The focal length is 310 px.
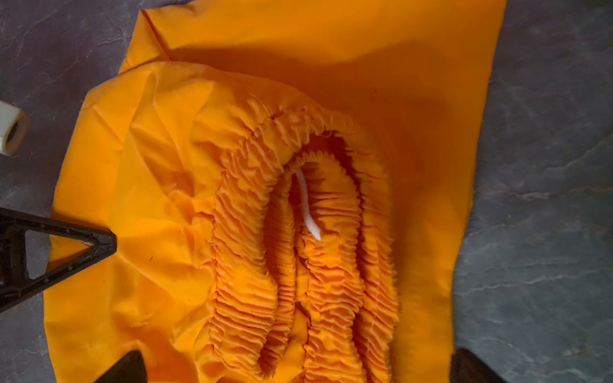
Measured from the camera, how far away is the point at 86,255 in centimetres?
22.0

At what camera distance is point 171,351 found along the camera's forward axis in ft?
0.67

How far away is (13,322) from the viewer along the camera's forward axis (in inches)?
11.72

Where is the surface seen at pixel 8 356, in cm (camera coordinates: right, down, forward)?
(-29.8, 15.4, 29.6)

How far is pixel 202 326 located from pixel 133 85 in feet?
0.54

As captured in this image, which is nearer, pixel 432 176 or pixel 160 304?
pixel 432 176

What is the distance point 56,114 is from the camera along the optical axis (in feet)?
1.01

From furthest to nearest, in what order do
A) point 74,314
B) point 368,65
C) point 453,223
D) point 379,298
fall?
point 74,314, point 368,65, point 453,223, point 379,298

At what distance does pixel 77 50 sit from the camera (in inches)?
12.00

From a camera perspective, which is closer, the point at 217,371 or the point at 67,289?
the point at 217,371

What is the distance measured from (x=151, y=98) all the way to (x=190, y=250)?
0.303 feet

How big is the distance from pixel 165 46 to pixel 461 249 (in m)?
0.25

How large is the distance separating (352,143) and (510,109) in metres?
0.10

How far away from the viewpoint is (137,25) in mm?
253

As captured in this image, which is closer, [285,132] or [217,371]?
[285,132]

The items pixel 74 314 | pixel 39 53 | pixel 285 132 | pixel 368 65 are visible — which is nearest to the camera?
pixel 285 132

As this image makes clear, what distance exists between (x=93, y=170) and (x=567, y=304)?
309 millimetres

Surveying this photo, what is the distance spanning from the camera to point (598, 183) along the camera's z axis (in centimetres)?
16.0

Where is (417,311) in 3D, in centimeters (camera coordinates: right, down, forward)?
(6.0, 6.2, 17.5)

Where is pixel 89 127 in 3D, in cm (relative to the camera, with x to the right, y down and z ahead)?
(-16.5, -4.5, 23.0)

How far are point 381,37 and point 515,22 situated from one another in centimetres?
7.1

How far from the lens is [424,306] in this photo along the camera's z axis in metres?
0.17

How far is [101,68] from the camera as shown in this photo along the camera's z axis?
290 millimetres
